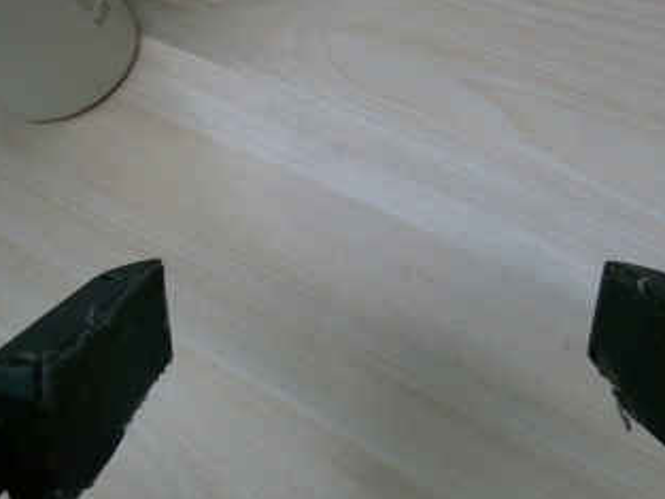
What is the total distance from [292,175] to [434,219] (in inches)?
2.42

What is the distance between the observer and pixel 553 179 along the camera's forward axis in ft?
0.584

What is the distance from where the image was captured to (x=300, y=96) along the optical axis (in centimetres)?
20.6

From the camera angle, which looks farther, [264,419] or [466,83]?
[466,83]

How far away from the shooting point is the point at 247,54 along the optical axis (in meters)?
0.218

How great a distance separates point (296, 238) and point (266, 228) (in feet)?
0.044

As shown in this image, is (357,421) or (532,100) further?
(532,100)

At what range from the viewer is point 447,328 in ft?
0.542

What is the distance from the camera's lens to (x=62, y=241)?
0.198 m

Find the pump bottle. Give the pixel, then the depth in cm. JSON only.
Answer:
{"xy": [18, 47], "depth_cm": 18.1}

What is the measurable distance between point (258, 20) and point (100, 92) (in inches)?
3.22

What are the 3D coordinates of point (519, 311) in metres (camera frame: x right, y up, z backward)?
(0.067, -0.022, -0.164)

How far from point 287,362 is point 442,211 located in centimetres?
8.2

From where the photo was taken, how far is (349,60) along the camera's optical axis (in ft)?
0.685

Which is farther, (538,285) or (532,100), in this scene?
(532,100)

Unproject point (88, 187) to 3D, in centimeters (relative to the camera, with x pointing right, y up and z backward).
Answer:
(-10.8, 2.7, -20.5)

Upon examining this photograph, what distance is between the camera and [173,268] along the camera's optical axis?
7.37 inches

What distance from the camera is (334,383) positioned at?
0.539 feet
